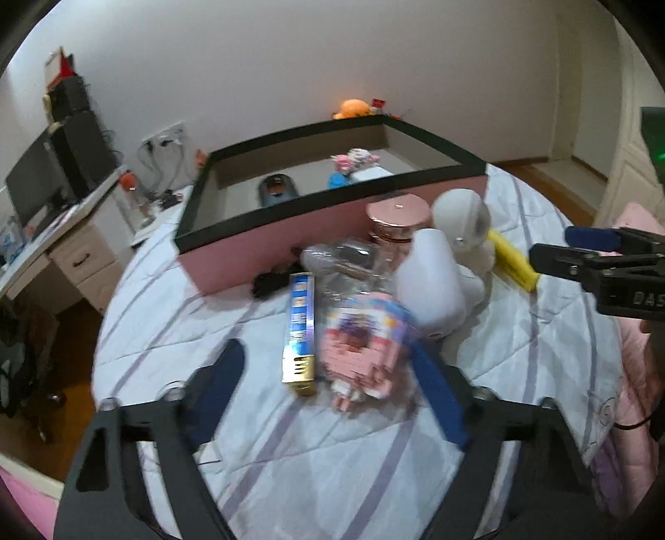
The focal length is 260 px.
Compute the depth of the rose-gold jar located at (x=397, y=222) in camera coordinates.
15.4 cm
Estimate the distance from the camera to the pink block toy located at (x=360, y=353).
11.8 cm
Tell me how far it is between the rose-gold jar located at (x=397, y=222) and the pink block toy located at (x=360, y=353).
8.3 cm
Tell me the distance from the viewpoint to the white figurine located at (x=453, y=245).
14.5 cm
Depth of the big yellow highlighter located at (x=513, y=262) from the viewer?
15.4 cm
